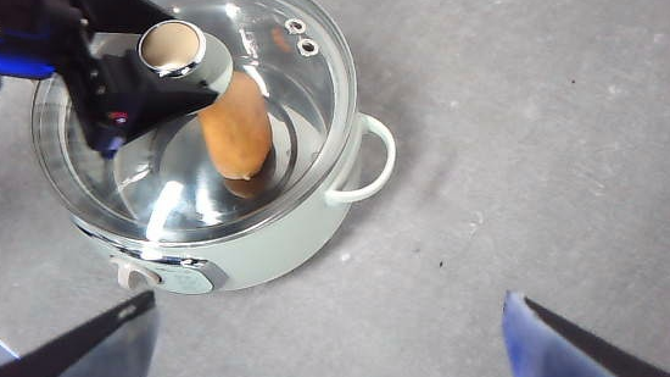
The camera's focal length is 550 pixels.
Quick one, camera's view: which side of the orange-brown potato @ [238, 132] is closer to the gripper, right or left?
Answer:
right
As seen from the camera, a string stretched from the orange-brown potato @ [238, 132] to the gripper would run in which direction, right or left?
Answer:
right
